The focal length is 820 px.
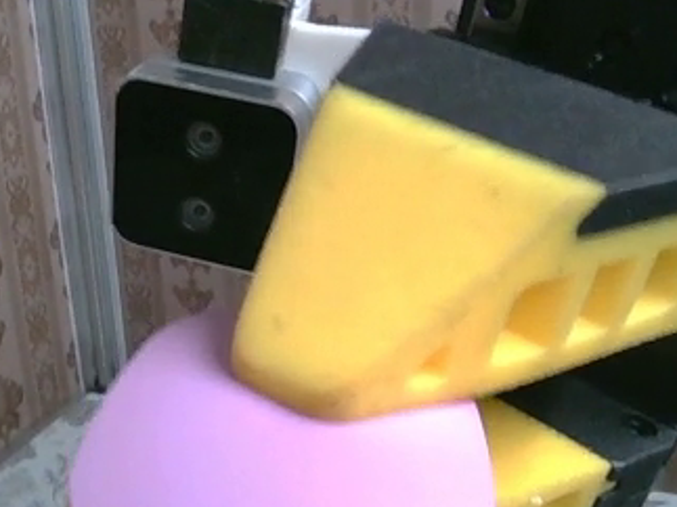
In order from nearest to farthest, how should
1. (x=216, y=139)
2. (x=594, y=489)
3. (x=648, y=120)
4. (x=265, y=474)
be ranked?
(x=265, y=474) → (x=648, y=120) → (x=594, y=489) → (x=216, y=139)

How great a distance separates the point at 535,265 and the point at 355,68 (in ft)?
0.10

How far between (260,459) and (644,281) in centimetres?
5.1

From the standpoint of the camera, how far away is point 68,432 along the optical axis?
0.77 metres

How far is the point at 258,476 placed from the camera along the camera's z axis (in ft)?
0.23

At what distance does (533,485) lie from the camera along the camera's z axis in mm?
127

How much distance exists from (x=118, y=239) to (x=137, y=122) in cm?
71.3

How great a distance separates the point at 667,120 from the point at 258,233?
101 mm

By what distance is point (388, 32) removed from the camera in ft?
0.33

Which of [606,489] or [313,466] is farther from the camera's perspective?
[606,489]

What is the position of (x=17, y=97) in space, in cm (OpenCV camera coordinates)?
(-30.8, -15.0, 75.7)

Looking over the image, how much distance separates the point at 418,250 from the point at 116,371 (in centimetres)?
86.5

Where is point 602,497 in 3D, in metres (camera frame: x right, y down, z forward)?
(0.043, 0.040, 0.139)

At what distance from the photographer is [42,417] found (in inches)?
32.42

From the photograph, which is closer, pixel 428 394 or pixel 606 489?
pixel 428 394

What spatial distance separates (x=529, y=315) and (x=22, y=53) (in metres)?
0.77

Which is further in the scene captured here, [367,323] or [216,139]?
[216,139]

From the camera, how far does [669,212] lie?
8.9 cm

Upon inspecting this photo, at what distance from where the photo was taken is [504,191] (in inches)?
3.11

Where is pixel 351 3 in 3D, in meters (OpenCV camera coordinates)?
(0.009, -0.214, 0.704)

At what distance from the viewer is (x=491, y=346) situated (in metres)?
0.08

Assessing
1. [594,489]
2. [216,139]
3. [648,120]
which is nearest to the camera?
[648,120]

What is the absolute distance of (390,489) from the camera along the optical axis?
0.07 metres
